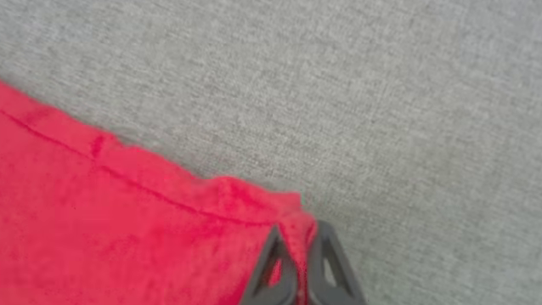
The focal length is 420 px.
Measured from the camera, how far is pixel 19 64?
150 millimetres

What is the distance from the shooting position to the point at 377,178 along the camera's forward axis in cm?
13.8

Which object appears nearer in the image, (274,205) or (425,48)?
(274,205)

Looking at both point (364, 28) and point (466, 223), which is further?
point (364, 28)

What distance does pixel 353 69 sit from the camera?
15.0cm

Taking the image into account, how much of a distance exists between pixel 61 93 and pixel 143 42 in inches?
1.27

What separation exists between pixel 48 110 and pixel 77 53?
0.023m

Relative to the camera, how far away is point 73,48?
5.97 inches

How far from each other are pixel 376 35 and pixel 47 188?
0.406ft

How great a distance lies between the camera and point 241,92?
14.7 centimetres

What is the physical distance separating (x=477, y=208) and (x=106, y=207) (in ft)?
0.403

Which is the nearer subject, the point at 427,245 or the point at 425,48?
the point at 427,245

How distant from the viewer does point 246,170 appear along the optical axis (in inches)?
5.45

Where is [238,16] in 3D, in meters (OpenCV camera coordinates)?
(-0.011, -0.048, 0.156)

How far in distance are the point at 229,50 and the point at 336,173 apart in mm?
57

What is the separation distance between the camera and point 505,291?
129 millimetres

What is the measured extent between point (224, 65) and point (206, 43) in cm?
1.0

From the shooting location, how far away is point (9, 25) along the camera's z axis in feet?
0.507

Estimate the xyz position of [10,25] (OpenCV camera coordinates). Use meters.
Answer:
(-0.090, -0.044, 0.154)

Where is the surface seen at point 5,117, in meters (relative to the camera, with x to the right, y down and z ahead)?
(-0.088, -0.011, 0.143)

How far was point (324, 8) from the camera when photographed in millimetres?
157
